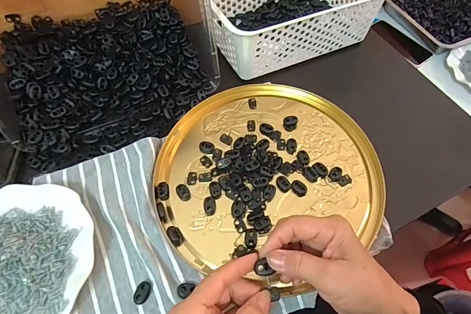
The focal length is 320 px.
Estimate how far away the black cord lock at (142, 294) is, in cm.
33.5
